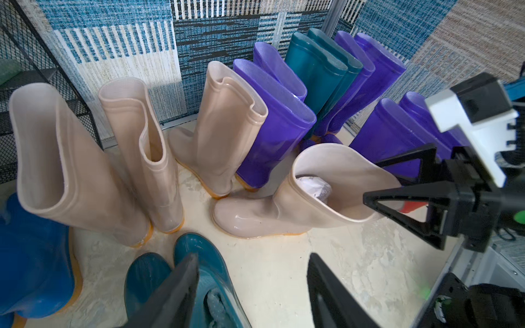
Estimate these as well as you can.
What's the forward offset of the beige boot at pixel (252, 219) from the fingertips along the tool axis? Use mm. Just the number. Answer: 243
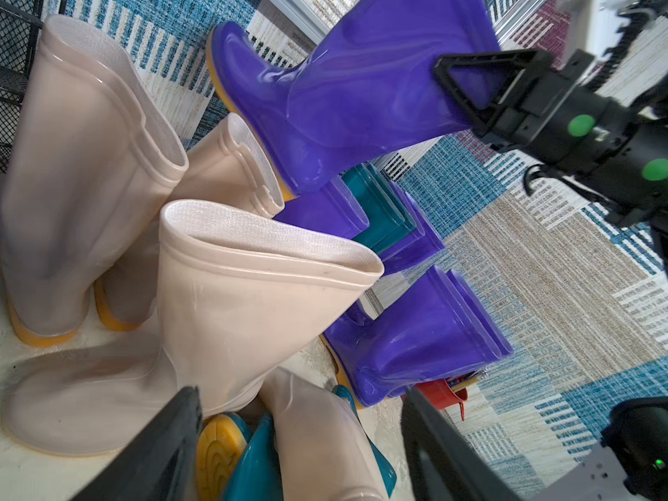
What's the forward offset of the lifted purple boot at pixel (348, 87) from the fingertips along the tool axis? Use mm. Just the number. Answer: 285
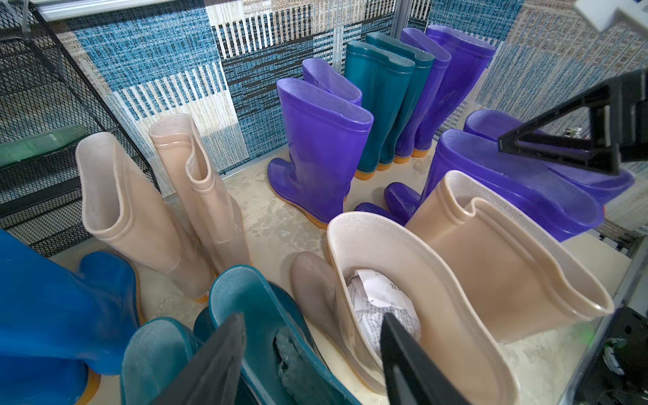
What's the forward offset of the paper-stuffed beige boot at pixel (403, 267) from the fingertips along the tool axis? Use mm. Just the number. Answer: 104
